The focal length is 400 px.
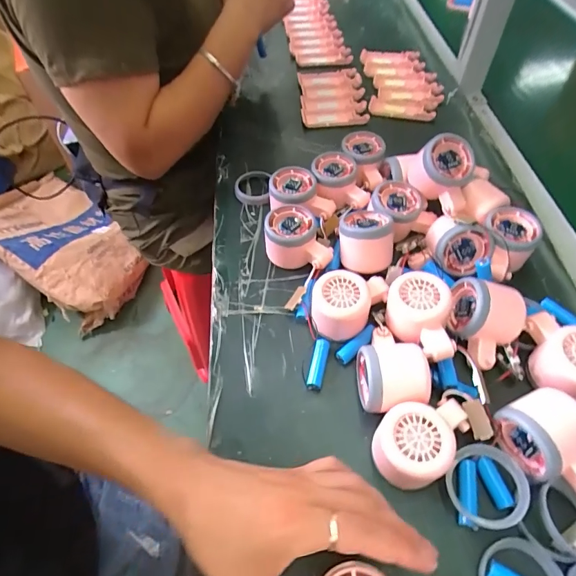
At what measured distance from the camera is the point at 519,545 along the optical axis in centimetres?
30.6

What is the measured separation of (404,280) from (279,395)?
0.17 m

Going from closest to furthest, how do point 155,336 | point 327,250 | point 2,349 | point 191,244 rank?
point 2,349, point 327,250, point 191,244, point 155,336

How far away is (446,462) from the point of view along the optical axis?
11.93 inches

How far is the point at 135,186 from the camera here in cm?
67.7

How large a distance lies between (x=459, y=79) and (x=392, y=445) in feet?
1.94

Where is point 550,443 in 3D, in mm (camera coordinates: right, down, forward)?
(208, 123, 316)

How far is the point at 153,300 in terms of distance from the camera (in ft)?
4.25

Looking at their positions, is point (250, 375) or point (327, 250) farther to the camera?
point (327, 250)

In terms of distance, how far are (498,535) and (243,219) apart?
0.41m

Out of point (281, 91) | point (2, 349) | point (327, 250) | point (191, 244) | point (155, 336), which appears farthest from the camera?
point (155, 336)

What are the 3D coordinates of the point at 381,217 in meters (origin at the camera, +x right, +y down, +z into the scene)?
(0.103, -0.078, 0.440)

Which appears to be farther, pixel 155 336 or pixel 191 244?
pixel 155 336

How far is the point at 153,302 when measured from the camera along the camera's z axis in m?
1.30

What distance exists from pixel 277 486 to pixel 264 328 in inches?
7.28

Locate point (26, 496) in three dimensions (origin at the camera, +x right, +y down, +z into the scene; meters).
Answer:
(-0.230, 0.183, 0.352)

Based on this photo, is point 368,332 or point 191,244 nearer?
point 368,332

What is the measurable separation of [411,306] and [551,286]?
0.707 ft

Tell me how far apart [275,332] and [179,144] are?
0.26 m

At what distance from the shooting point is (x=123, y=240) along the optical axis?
4.108 feet

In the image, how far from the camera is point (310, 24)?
0.76 metres

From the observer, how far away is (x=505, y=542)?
30.8 cm

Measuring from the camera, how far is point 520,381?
0.39m
